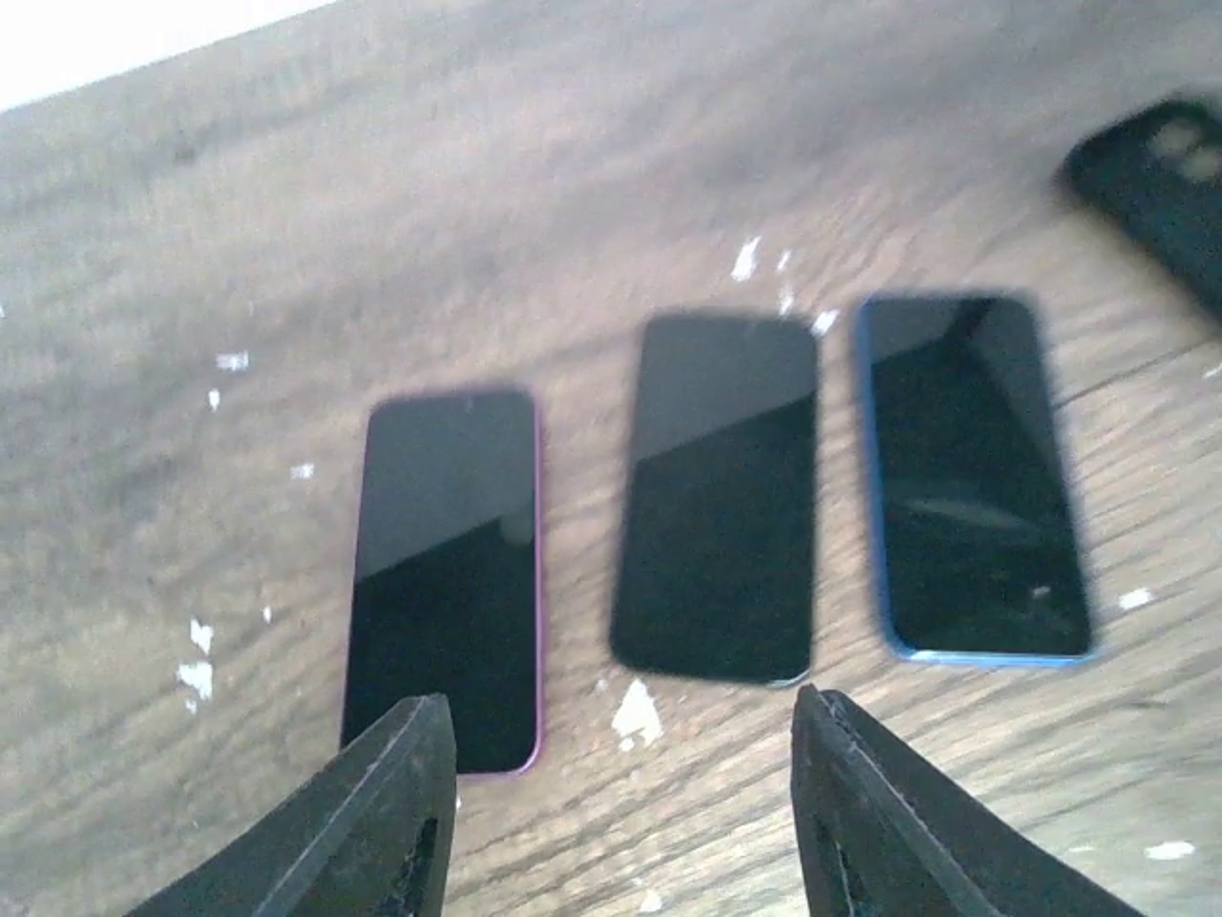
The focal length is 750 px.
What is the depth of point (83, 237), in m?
0.378
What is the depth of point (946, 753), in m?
0.242
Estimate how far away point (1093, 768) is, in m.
0.236
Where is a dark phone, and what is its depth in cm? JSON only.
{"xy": [974, 533], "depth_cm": 26.4}
